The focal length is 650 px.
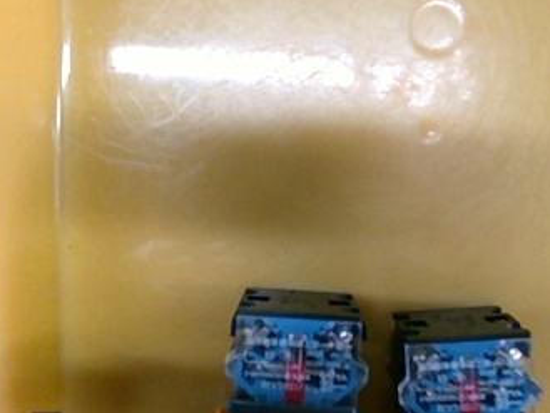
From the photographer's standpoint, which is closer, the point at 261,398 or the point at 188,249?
the point at 261,398

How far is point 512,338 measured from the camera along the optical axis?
16.8 cm

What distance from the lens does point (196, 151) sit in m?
0.188

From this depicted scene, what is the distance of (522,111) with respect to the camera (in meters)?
0.184

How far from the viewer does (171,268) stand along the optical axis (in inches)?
7.60

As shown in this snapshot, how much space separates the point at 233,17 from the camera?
0.598ft

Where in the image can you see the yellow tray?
(331, 102)

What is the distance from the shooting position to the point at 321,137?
186 mm

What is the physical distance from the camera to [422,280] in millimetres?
192

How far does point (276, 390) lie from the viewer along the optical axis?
17.1 cm

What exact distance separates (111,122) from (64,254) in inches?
1.65

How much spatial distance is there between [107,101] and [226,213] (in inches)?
1.85

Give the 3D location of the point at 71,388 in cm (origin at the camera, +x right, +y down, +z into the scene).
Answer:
(-6.2, 5.6, 19.9)

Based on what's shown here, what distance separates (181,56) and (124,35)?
0.056 ft

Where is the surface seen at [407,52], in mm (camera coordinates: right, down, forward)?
(37, -44, 182)

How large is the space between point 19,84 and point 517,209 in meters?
0.145
